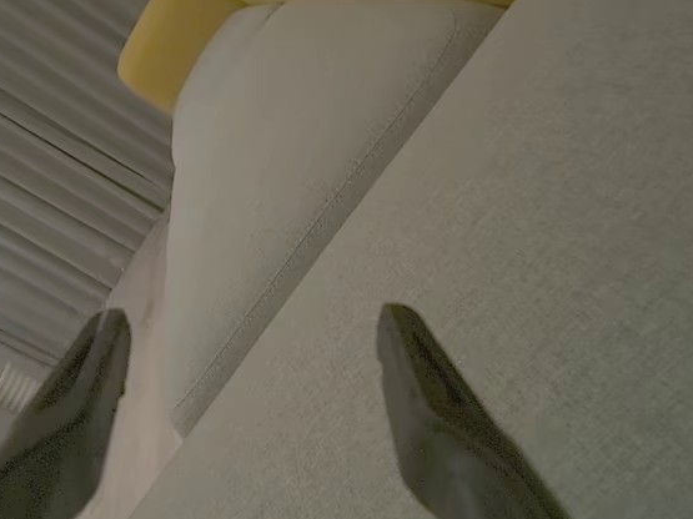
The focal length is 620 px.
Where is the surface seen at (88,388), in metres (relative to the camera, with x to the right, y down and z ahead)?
(-0.036, 0.018, 0.082)

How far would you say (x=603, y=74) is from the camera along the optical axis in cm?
28.4

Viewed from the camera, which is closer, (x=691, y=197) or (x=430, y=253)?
(x=691, y=197)

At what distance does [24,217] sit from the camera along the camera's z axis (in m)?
3.546

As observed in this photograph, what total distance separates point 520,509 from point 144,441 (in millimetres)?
1813

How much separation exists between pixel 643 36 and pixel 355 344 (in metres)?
0.184

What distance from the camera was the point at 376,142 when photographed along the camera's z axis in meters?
0.582

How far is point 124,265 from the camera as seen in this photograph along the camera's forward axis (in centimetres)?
381.6

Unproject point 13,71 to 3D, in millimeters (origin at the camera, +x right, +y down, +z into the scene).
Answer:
(-1879, -1074, 3253)

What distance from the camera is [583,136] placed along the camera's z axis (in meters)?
0.270

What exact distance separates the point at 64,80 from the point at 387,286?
359.3cm

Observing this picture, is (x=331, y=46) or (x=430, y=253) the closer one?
(x=430, y=253)

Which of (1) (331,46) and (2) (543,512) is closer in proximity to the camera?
(2) (543,512)

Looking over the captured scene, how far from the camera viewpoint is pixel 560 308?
228mm

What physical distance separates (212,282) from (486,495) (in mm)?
635

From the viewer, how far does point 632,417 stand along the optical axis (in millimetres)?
187

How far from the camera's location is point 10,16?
315.8 centimetres

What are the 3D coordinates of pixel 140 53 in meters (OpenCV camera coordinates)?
(-0.919, -0.929, 2.666)

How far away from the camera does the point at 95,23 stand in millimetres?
3292

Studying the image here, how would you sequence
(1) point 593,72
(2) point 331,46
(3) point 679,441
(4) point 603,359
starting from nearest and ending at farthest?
1. (3) point 679,441
2. (4) point 603,359
3. (1) point 593,72
4. (2) point 331,46

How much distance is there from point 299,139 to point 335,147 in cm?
8.2

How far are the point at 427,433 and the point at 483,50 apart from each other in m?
0.393

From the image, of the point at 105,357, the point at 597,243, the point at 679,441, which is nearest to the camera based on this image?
the point at 105,357
